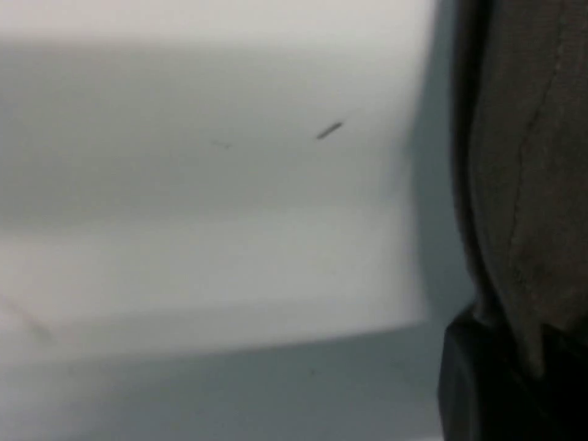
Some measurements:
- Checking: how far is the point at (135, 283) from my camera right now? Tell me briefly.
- Estimated at 3.8 in.
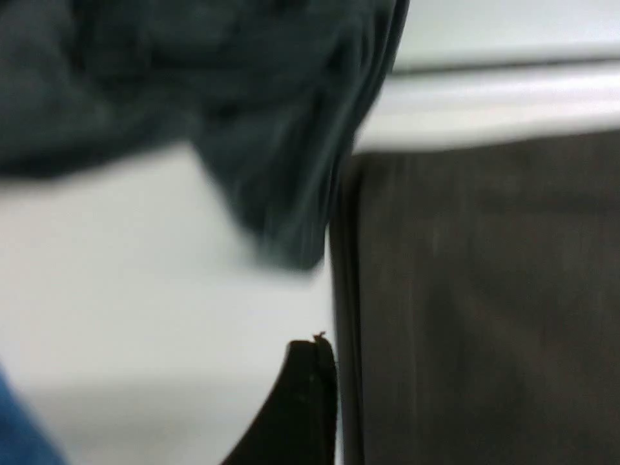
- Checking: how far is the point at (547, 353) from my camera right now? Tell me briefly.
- Estimated at 10.4 in.
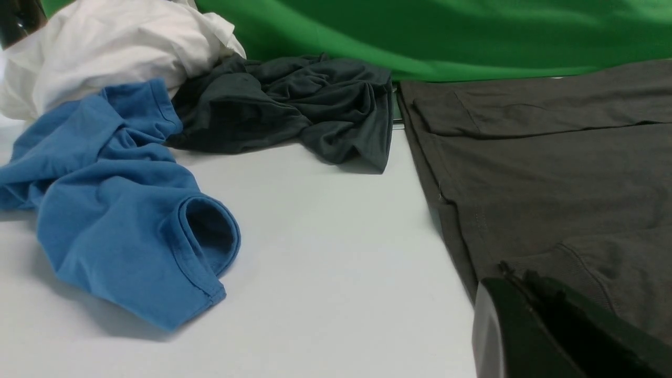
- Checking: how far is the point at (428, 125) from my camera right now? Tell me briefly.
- Estimated at 21.2 in.
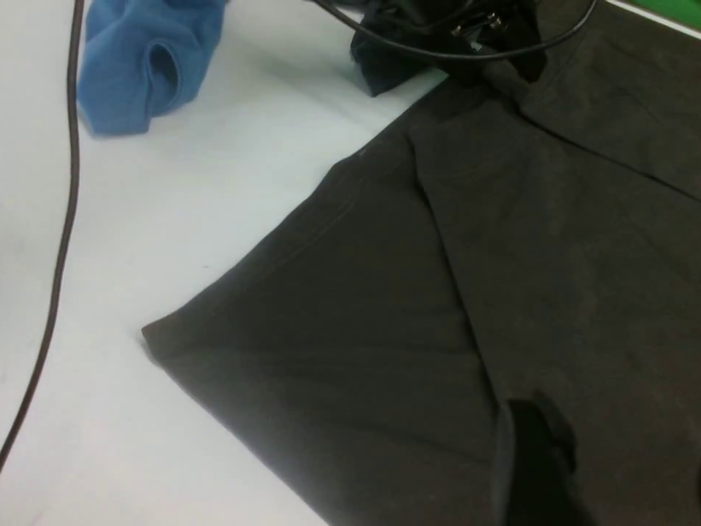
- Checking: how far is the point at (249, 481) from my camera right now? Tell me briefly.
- Estimated at 16.6 in.
